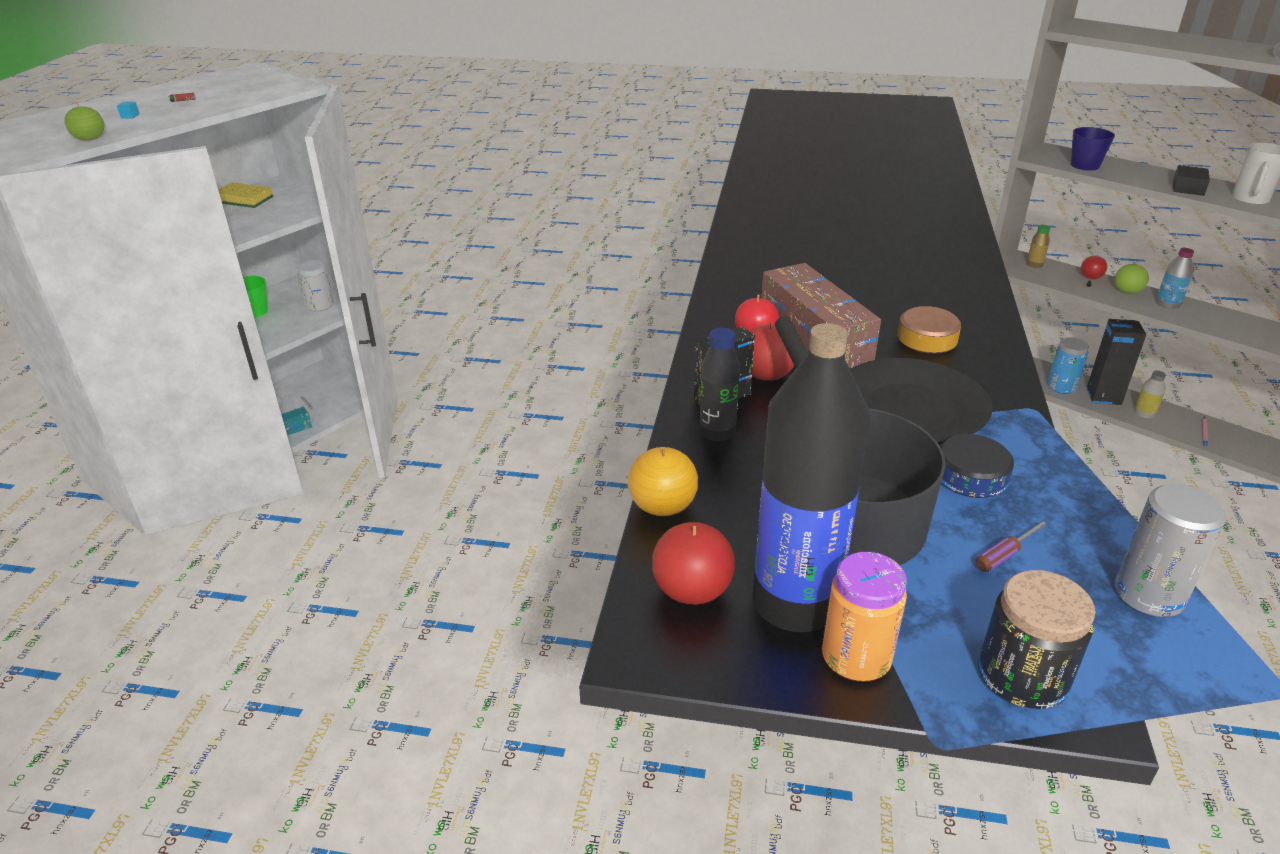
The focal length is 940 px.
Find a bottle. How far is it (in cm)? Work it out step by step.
Pixel: (809, 484)
Opposite edges: (763, 469), (859, 485)
Size in the image = √((859 − 763)² + (485 − 469)²) = 97 px
True size ≈ 8.4 cm
Depth = focal length × true size / size in the image = 940 × 8.4 / 97 = 81.4 cm
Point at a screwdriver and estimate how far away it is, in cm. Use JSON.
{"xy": [1003, 550], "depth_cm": 98.3}
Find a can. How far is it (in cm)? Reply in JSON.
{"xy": [976, 465], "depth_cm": 107.3}
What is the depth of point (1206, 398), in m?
2.51
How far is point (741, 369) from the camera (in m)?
1.23
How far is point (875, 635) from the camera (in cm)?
82.7
